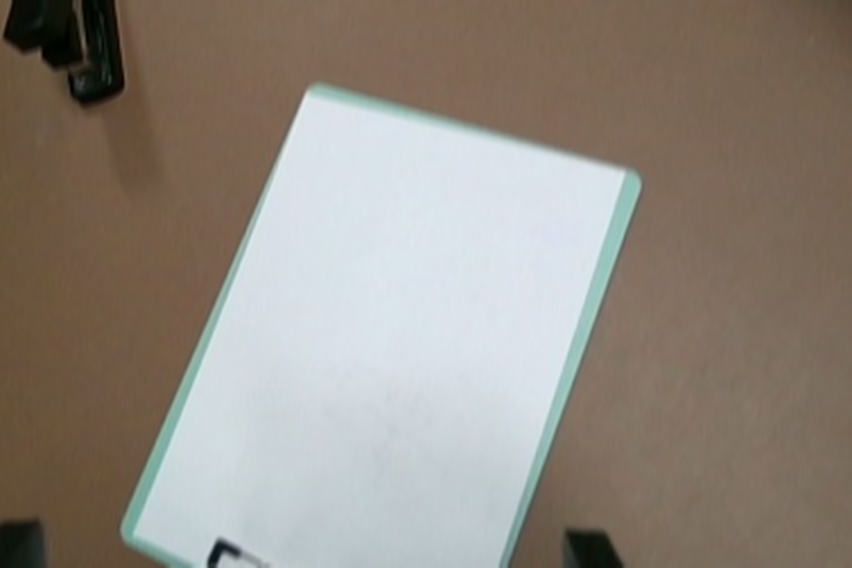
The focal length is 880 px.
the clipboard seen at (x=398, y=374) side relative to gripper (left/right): right
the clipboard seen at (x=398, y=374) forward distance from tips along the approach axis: 33.7 cm
